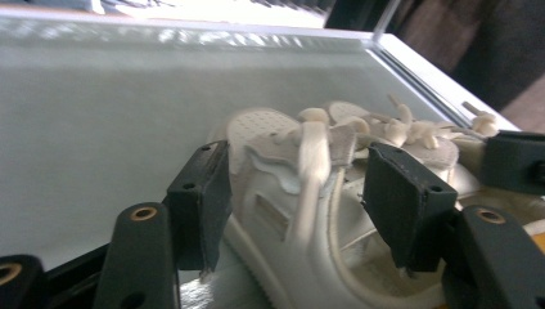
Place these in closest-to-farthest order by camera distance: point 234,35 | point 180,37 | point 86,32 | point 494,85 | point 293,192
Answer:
point 293,192 < point 86,32 < point 180,37 < point 234,35 < point 494,85

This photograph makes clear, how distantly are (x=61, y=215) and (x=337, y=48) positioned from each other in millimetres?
322

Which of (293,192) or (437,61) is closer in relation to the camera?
(293,192)

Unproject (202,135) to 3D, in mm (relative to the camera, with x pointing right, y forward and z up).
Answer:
(-45, 184, 12)

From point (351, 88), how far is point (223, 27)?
5.73 inches

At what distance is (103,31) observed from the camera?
22.8cm

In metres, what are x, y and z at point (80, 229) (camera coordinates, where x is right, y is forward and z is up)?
(-0.086, 0.124, -0.034)

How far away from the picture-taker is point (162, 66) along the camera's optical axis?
0.727ft

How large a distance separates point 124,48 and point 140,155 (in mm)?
116

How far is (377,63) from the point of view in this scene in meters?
0.349

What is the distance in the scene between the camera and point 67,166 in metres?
0.143

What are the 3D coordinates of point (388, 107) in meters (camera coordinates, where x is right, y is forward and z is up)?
(0.119, 0.281, 0.047)

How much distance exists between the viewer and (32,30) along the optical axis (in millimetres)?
206

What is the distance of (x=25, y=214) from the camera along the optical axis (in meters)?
0.122

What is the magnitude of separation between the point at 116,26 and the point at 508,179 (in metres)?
0.288

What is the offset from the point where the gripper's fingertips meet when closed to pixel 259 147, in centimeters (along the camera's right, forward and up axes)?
(-1.6, 0.8, 1.0)

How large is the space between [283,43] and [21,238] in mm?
277

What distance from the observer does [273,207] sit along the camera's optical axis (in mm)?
111

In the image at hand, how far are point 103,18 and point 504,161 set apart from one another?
0.296 metres

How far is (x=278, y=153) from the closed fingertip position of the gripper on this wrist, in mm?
11

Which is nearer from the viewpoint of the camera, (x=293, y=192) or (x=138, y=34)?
(x=293, y=192)

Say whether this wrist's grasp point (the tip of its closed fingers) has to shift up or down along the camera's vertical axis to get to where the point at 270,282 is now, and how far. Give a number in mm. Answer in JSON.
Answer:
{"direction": "down", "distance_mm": 47}

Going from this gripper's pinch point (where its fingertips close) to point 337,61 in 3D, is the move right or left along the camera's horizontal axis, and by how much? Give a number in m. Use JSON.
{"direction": "right", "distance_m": 0.065}

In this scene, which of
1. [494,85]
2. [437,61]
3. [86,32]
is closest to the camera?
[86,32]

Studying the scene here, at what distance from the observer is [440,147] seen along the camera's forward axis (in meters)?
0.119

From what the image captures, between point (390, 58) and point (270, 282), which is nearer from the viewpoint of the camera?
point (270, 282)

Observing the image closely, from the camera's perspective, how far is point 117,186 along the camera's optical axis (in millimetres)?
143
